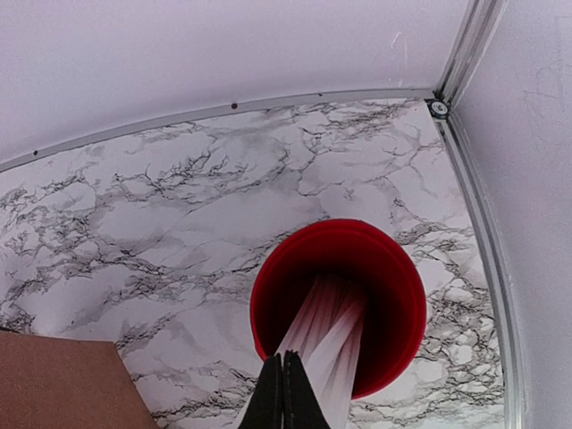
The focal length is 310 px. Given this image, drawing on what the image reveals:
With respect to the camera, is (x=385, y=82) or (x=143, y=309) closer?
(x=143, y=309)

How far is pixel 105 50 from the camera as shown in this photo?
32.4 cm

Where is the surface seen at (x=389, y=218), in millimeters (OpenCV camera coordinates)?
(128, 7, 343)

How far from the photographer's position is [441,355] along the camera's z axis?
274 millimetres

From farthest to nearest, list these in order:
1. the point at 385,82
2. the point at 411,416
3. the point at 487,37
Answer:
the point at 385,82 → the point at 487,37 → the point at 411,416

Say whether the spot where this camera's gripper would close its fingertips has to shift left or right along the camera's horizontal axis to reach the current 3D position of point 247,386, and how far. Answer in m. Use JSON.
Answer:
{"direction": "left", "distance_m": 0.034}

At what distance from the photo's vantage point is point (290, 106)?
422mm

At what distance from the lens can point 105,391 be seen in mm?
233

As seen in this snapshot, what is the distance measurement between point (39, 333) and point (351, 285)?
0.413 metres

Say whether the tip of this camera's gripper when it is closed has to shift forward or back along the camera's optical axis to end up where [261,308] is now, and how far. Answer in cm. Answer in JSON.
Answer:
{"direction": "forward", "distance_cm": 9.1}

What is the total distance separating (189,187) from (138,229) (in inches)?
3.33

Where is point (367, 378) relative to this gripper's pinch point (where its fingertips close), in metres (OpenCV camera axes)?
(0.053, 0.049, 0.070)

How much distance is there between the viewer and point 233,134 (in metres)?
0.410

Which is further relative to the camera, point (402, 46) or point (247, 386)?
point (402, 46)

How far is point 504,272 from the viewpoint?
344 mm

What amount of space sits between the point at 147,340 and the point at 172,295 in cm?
6.1

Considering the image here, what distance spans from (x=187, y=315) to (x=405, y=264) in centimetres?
24.2

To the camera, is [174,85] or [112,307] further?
[174,85]

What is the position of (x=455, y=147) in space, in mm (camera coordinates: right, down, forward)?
(261, -96, 399)

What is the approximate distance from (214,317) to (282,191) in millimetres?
165

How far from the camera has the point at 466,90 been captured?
1.300 feet

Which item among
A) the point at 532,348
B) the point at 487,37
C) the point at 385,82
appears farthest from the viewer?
the point at 385,82

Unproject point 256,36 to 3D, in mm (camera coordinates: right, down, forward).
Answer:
(-29, -221, 346)

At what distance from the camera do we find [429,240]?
1.075ft

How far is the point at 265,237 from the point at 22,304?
1.252ft

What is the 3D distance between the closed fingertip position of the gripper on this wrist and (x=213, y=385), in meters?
0.242

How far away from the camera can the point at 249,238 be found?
1.144 ft
